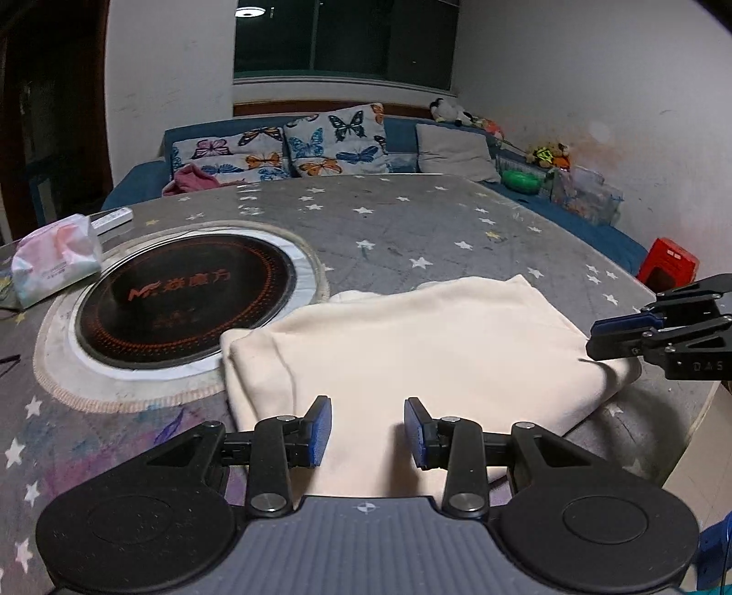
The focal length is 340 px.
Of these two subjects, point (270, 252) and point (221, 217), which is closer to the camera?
point (270, 252)

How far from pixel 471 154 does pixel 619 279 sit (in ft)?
6.784

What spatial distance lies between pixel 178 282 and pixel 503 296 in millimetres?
306

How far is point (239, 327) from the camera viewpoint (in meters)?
0.253

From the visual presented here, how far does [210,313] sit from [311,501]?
0.239 metres

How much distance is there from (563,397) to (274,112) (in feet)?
7.401

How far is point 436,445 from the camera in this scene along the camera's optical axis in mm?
93

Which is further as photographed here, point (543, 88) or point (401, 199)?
point (543, 88)

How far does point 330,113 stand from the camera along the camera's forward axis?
65.34 inches

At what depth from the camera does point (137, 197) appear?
3.128 feet

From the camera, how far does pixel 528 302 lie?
270mm

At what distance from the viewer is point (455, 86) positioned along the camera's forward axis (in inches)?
101.44

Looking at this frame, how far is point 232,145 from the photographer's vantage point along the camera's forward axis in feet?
4.912

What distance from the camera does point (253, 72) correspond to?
1.944 metres

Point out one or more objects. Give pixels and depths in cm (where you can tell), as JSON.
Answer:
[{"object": "red stool", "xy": [670, 266]}, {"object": "remote", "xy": [112, 220], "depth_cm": 38.6}, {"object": "tissue pack", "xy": [55, 259]}, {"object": "cream garment", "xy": [412, 348], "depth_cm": 21.4}, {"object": "table", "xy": [412, 220], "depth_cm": 46.0}, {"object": "round black induction hob", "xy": [183, 302], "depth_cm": 27.1}]

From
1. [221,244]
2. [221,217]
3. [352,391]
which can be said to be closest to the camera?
[352,391]

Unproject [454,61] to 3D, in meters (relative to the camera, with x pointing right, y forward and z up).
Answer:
(0.833, 2.442, 2.510)

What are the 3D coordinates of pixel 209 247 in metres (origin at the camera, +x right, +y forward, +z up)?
(-0.186, 0.357, 0.086)
